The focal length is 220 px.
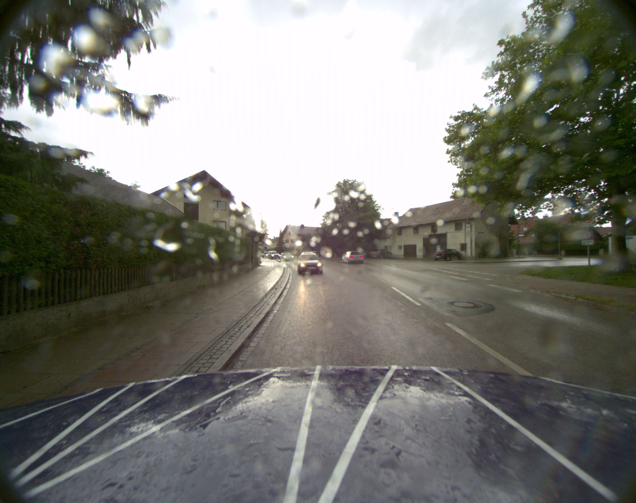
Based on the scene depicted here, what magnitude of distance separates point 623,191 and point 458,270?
8.06 metres

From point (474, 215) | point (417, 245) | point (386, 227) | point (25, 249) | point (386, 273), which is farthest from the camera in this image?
point (386, 227)

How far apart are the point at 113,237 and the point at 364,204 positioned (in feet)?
139

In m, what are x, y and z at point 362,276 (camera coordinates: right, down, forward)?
(2.65, 1.39, 13.86)

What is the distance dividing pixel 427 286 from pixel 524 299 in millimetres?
3226

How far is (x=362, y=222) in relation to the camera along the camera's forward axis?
3812 cm

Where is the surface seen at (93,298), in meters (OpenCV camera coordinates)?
(-4.60, 0.90, 4.56)

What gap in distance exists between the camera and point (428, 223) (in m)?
33.1

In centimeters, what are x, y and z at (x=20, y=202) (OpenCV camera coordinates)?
(-452, -78, 337)

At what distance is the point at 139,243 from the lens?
571 centimetres

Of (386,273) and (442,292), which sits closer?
(442,292)

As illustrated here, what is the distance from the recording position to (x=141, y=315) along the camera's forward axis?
5.57 m

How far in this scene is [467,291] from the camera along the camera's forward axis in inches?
314

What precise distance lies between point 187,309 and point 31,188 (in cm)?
410

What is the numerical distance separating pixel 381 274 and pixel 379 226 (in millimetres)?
32856

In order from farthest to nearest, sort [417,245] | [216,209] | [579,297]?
[417,245], [216,209], [579,297]

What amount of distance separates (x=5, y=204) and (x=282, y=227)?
74.3m

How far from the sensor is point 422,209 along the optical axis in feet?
126

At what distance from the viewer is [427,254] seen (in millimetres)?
33260

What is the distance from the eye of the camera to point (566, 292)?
725 cm

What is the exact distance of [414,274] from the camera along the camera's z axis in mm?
14208

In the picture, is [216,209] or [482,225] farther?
[216,209]

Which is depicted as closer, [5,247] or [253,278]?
[5,247]
